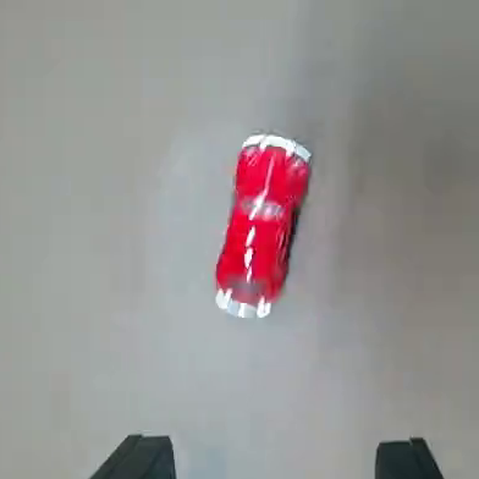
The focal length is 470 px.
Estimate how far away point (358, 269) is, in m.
0.329
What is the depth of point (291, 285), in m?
0.333
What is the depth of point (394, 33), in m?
0.292
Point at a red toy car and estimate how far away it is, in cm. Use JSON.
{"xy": [271, 176], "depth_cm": 29.8}
